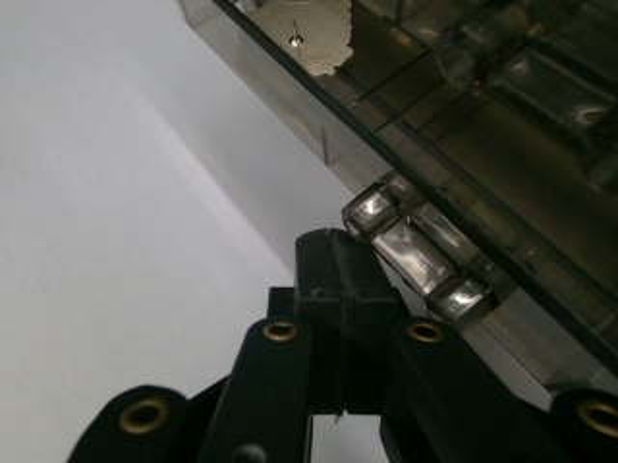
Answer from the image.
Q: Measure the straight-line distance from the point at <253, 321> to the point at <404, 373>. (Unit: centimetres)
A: 8.5
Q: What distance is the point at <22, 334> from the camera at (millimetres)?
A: 147
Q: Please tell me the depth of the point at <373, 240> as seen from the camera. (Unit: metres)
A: 0.092
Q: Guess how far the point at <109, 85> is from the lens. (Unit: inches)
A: 7.4
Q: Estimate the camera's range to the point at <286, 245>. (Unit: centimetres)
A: 14.9
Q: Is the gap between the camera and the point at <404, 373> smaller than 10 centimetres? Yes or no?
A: yes
